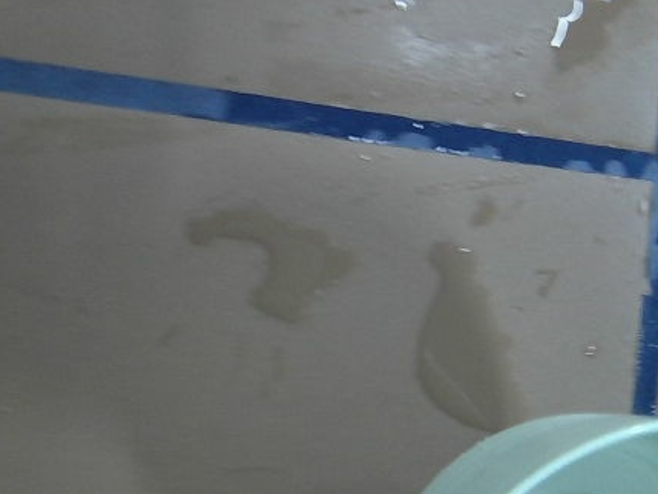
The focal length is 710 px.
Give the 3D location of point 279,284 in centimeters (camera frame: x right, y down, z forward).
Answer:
(-1.4, 1.0, 19.8)

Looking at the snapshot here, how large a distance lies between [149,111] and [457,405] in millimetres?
119

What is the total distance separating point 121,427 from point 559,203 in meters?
0.140

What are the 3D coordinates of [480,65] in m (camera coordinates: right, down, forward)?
(0.044, -0.052, 0.211)

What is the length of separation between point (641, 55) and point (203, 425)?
16.9 cm

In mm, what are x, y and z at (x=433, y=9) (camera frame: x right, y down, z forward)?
(30, -67, 209)

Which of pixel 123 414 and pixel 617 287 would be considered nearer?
pixel 123 414

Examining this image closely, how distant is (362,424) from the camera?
0.653 ft

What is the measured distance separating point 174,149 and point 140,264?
0.032 m

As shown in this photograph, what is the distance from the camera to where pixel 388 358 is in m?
0.202

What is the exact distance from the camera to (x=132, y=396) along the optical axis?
0.190 meters

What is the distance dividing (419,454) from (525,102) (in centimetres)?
10.7

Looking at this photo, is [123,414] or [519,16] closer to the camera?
[123,414]

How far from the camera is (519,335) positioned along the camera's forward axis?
0.208 m

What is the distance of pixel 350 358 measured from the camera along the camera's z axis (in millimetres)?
200

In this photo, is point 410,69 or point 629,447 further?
point 410,69

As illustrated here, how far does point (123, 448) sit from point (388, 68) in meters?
0.128

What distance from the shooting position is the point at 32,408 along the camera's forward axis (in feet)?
0.609

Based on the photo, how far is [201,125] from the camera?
197 millimetres

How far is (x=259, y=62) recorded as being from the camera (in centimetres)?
20.0

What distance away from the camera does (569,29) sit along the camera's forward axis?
21.6 centimetres
